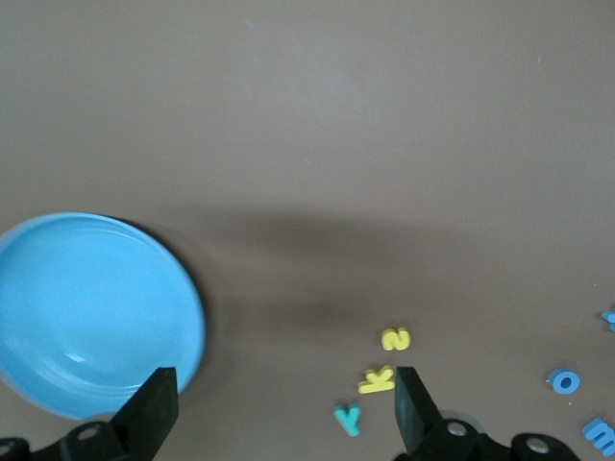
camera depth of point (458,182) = 0.322 m.
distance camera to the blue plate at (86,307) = 0.344 m.
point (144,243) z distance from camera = 0.326 m.
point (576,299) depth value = 0.344 m.
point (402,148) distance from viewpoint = 0.317 m.
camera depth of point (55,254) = 0.331 m.
